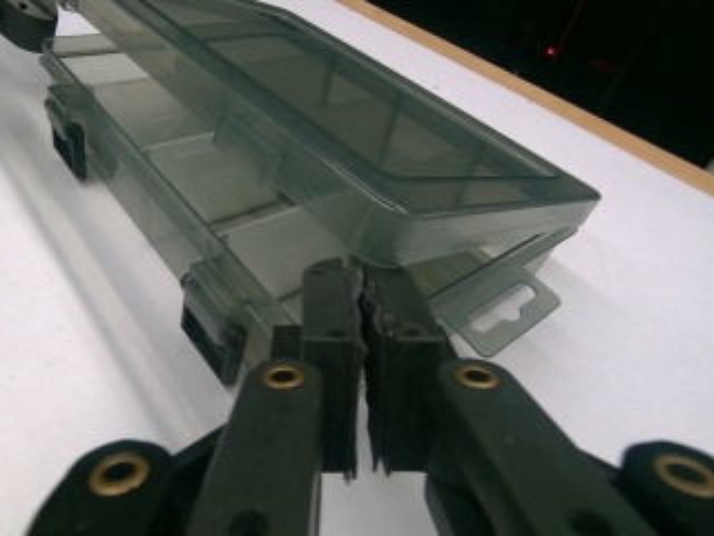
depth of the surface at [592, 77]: 1.801 meters
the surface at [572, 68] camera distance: 1.827 meters
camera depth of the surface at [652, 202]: 0.303 meters
